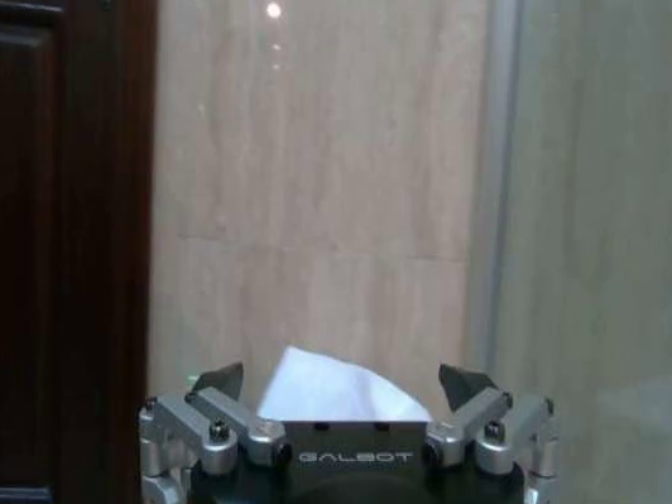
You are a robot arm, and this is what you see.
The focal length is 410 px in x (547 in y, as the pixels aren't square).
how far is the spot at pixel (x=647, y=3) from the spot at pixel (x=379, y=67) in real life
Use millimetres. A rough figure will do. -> around 339 mm
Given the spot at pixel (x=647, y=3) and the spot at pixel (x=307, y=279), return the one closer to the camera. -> the spot at pixel (x=647, y=3)
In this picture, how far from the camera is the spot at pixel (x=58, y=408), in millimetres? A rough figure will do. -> around 719 mm
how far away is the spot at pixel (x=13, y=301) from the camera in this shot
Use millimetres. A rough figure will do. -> around 693 mm
